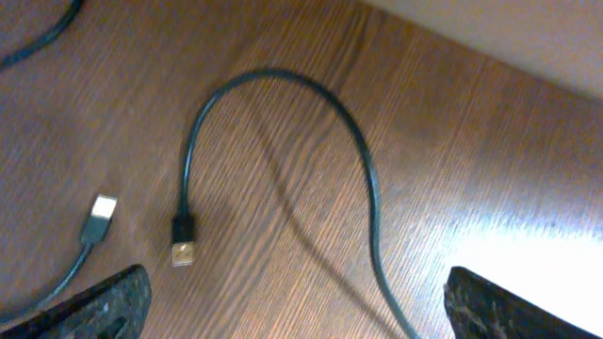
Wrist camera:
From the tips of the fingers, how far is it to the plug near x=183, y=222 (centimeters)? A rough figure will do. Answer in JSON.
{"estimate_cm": 14}
